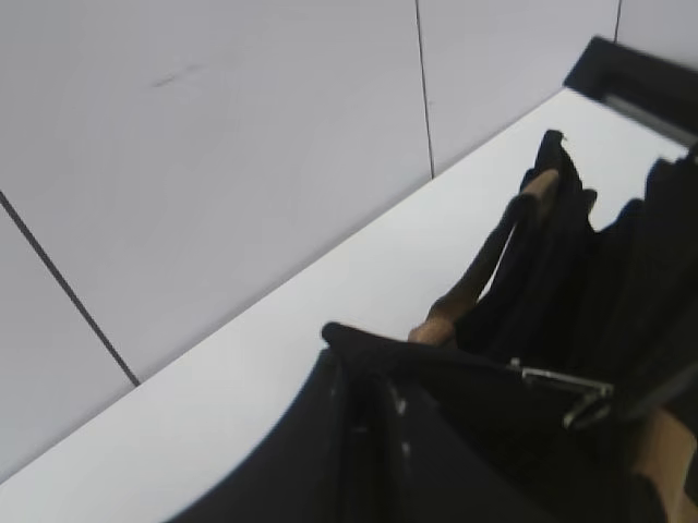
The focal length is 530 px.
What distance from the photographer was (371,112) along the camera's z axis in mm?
483

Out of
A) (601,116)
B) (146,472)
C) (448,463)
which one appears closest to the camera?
(448,463)

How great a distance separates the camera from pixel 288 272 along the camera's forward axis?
49.5cm

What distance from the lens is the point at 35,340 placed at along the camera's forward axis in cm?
36.7

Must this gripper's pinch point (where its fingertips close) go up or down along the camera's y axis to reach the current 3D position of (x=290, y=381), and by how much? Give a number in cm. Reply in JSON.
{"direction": "down", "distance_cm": 7.1}

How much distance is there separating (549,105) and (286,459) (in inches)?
24.70

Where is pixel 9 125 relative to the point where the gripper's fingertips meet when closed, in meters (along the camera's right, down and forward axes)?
(-0.199, -0.101, 0.190)

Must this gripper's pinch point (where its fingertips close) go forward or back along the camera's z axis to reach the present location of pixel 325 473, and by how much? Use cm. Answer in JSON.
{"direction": "back", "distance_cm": 4.9}

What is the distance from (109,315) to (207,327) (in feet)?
0.284

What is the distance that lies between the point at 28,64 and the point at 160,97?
0.253ft

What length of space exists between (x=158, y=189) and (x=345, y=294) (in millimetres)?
177

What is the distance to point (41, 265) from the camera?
352mm

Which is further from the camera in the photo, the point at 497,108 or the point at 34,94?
the point at 497,108

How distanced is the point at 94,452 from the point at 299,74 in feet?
1.053

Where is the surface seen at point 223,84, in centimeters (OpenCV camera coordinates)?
(-9.2, -11.5, 38.2)

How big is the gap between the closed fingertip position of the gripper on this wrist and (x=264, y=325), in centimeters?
34.7

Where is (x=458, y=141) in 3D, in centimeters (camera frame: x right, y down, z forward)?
(11.5, -11.4, 58.0)

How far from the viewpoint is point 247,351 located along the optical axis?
0.437 metres

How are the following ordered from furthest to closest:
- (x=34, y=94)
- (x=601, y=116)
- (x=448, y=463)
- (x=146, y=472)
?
1. (x=601, y=116)
2. (x=146, y=472)
3. (x=34, y=94)
4. (x=448, y=463)

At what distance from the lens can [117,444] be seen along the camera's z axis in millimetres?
395

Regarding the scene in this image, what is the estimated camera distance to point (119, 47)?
1.084 feet

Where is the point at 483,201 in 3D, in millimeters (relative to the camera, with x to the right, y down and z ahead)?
(128, -44, 521)

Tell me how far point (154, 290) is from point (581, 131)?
1.495ft

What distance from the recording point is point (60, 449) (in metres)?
0.400

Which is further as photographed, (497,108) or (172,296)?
(497,108)

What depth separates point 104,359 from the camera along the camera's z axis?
0.407 meters

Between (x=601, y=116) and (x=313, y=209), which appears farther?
(x=601, y=116)
